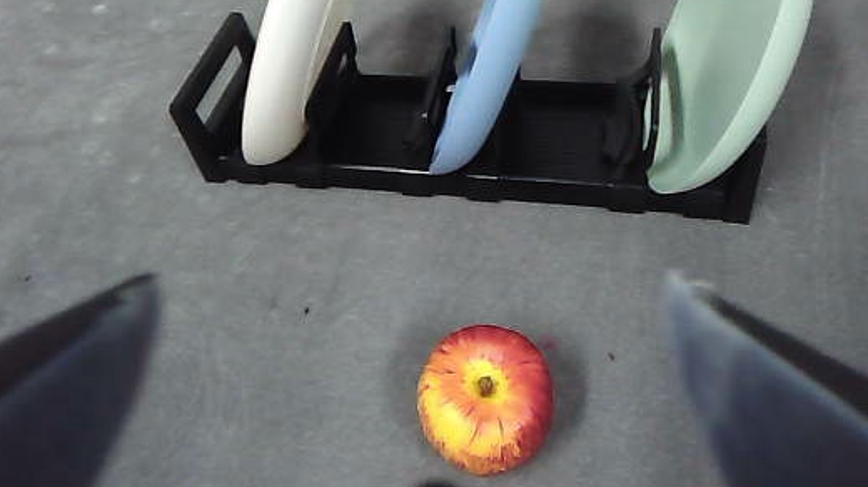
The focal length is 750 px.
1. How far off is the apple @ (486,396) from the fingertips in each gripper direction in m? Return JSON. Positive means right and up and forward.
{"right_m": 0.029, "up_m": -0.180, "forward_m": 0.191}
